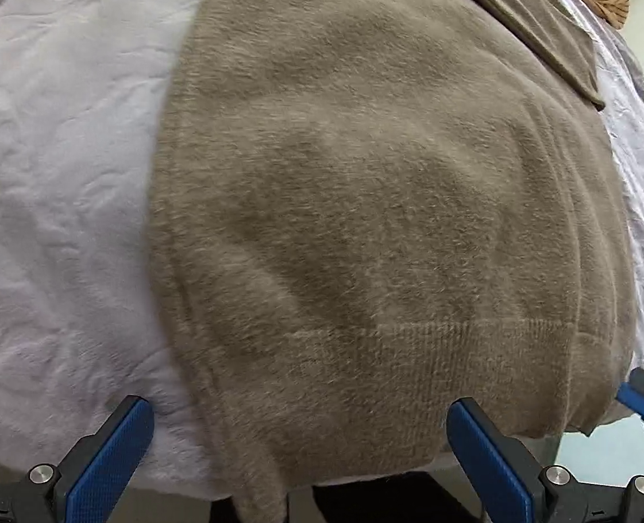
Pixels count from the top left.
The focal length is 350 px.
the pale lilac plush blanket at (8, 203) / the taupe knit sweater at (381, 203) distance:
14.6 cm
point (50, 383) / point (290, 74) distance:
16.1 cm
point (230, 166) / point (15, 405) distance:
12.9 cm
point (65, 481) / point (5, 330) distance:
8.1 cm
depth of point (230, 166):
12.0 cm
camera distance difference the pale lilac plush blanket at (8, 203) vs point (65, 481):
4.1 cm
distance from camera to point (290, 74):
14.0 cm
